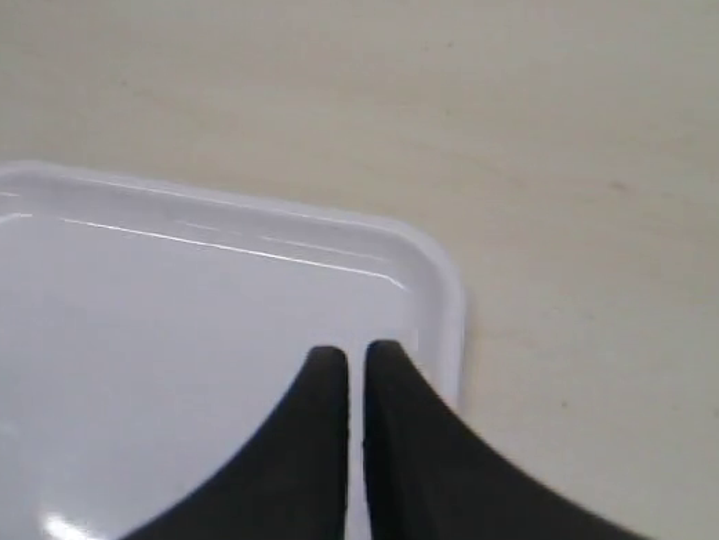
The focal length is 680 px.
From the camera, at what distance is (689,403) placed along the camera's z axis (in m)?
0.233

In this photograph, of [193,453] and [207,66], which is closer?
[193,453]

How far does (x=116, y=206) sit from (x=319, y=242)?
0.276 ft

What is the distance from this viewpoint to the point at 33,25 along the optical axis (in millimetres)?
332

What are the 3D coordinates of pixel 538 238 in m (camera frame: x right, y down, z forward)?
(0.069, -0.012, 0.267)

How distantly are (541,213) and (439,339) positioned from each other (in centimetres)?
7.3

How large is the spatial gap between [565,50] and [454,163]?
0.292 ft

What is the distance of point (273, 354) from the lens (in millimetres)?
242

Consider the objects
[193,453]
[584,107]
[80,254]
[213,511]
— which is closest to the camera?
[213,511]

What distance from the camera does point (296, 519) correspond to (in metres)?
0.064

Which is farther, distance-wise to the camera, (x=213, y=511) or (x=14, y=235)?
(x=14, y=235)

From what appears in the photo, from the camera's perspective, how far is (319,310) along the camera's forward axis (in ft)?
0.822

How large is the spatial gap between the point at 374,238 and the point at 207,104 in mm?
108

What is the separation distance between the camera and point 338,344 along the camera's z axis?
0.243 m

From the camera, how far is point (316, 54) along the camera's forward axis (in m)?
0.322

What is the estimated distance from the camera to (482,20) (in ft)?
1.095

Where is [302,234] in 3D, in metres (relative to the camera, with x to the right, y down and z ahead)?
(-0.022, -0.014, 0.264)

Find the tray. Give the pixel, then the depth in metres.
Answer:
(137, 333), 0.246 metres
